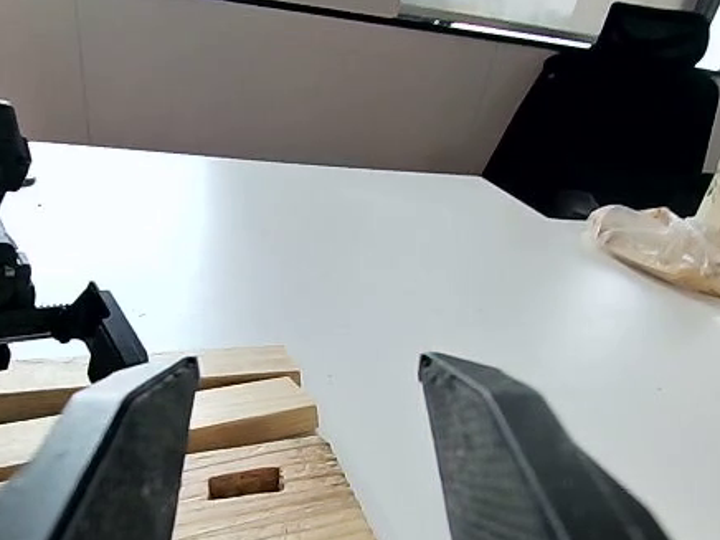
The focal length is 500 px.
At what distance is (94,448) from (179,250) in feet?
1.344

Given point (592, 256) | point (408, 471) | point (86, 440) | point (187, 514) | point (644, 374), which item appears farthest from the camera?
point (592, 256)

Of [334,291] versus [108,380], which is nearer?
[108,380]

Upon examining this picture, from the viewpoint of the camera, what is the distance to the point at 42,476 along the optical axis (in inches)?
2.21

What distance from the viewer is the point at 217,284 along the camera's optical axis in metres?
0.405

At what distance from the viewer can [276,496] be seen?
0.199 meters

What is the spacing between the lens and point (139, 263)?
41.6cm

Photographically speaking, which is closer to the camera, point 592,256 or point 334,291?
point 334,291

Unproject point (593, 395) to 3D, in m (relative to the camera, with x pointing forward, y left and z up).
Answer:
(0.344, -0.159, -0.086)

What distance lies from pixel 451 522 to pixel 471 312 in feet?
1.151

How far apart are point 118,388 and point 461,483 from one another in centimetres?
5.8

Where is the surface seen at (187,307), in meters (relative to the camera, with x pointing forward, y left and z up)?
(0.368, 0.129, -0.028)

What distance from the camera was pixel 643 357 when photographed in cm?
39.8

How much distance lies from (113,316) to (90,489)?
158 millimetres

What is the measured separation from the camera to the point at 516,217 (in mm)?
672

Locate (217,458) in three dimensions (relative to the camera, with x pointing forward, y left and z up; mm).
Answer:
(214, 64, -85)

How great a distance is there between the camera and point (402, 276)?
47.0cm

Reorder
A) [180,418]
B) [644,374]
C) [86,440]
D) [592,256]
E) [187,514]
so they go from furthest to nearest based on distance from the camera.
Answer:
[592,256], [644,374], [187,514], [180,418], [86,440]

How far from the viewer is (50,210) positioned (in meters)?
0.485

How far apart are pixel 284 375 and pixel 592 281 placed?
37.0 cm

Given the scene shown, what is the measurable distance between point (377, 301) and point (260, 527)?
25.4 cm

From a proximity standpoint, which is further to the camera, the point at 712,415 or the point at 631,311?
the point at 631,311

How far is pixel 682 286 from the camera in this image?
54.2 cm
